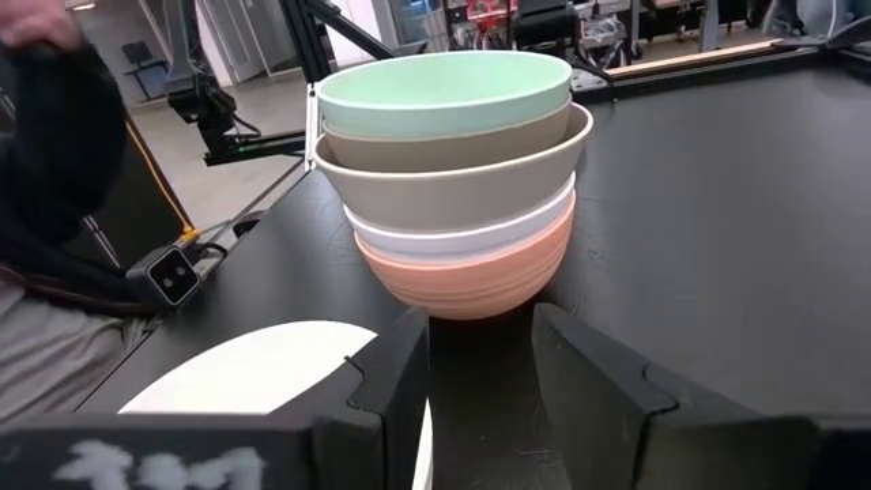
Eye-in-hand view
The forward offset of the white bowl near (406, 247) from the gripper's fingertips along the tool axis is 10.6 cm.
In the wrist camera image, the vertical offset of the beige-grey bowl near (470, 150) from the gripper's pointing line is 2.7 cm up.
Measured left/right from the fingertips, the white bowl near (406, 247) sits 2.5 cm to the left.
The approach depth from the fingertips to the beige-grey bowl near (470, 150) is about 10.3 cm.
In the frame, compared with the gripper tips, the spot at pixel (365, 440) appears lower.
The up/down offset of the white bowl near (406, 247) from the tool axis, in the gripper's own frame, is 2.1 cm down.
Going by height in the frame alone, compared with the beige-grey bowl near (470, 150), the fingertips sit lower.
